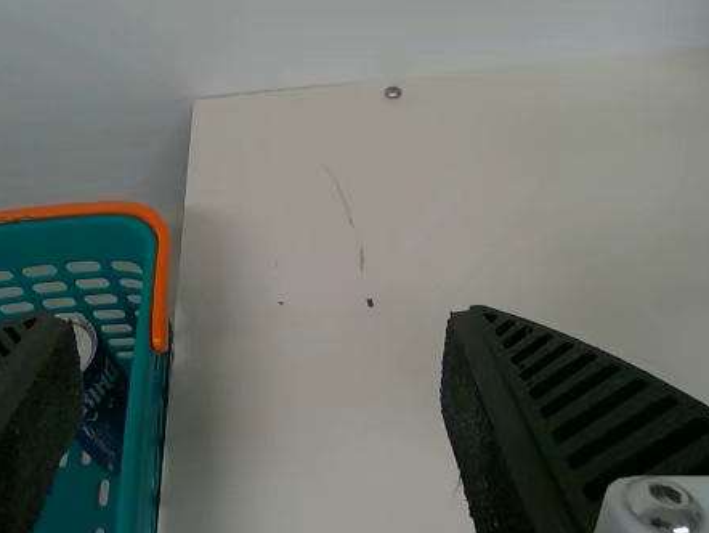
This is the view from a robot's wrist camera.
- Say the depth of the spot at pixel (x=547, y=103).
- 51.5 centimeters
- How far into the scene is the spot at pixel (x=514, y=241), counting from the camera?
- 43.6 centimeters
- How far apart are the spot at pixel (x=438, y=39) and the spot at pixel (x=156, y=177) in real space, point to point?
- 29.1 centimeters
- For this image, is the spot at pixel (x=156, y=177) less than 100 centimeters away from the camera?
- yes
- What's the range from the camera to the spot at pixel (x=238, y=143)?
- 49.8 centimeters
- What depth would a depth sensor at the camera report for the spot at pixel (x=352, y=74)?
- 53.1 centimeters
